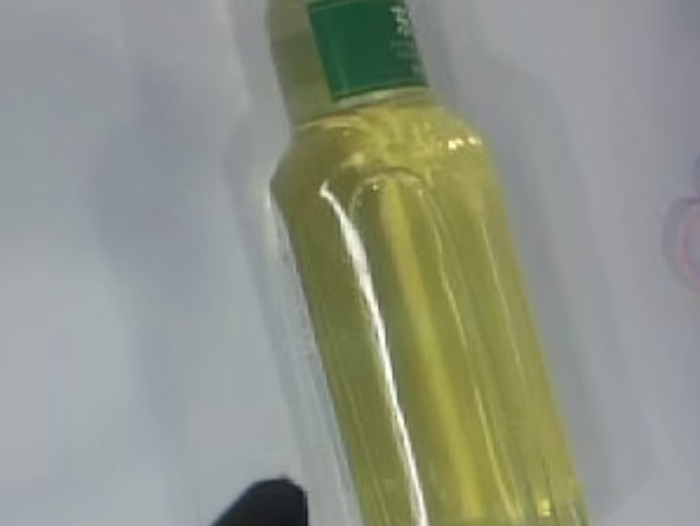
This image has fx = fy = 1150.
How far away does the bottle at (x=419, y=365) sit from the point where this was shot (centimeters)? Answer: Looks like 30.1cm.
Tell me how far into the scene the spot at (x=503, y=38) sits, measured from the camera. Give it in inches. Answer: It's 14.3in away.
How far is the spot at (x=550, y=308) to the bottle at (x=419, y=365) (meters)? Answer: I get 0.074m.
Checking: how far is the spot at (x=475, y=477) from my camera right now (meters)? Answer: It's 0.298m away.
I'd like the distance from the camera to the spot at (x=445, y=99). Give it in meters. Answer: That's 0.361m.
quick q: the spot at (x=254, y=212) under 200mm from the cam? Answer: no
